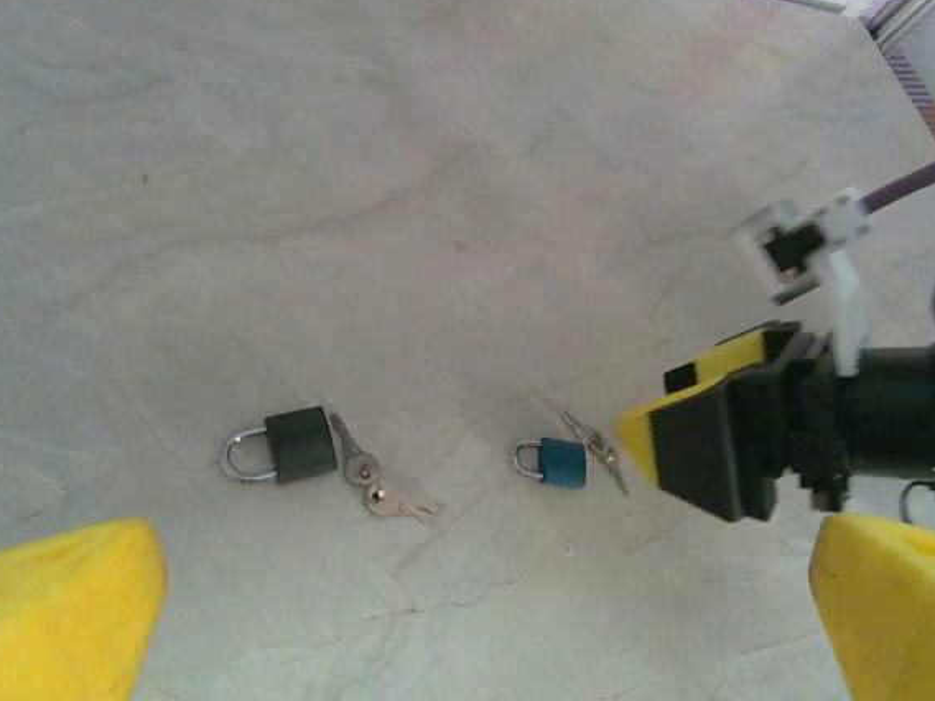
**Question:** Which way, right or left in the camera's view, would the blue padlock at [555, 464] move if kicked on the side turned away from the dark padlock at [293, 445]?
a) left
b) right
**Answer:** a)

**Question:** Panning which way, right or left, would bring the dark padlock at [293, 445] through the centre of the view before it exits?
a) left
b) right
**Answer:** a)

